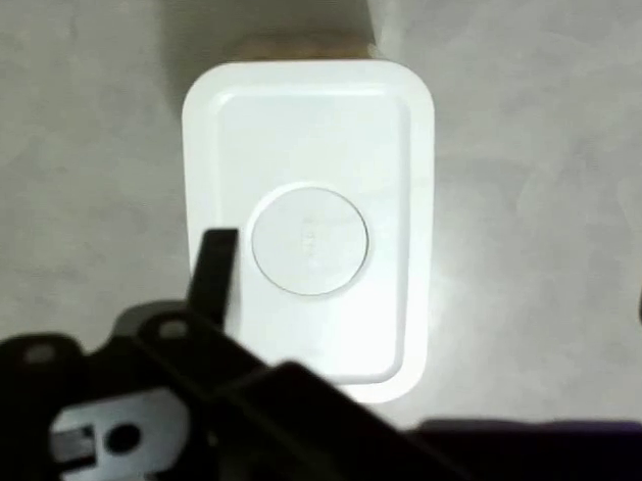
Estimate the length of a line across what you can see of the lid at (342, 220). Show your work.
True size ≈ 10.6 cm
Edges: (187, 220), (433, 220)
Apparent size = 433 - 187 = 246 px
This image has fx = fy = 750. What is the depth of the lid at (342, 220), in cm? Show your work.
Distance = focal length · true size / apparent size = 750 · 10.6 / 246 = 32.3 cm
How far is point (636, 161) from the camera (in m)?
0.48
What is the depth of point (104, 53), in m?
0.47
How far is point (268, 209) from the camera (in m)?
0.32
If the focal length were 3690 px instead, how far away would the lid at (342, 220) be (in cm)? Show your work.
Distance = focal length · true size / apparent size = 3690 · 10.6 / 246 = 159.0 cm
